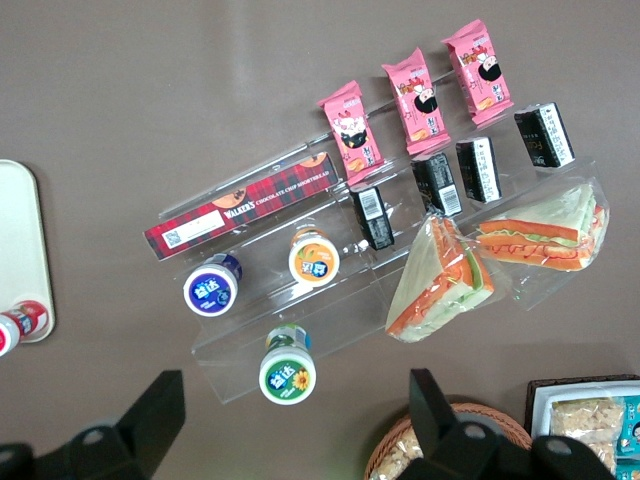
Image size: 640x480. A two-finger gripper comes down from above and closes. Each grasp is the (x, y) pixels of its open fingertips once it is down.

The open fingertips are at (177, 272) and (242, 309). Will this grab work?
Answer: Yes

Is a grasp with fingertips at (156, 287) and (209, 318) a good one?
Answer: No

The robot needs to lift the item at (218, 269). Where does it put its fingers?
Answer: [[186, 265], [243, 302]]

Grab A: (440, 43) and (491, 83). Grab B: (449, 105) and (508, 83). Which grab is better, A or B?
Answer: B

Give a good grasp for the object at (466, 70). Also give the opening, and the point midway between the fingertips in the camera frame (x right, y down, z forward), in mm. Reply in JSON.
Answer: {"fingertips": [[448, 105], [504, 75]], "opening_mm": 88, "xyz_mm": [210, -207, 527]}

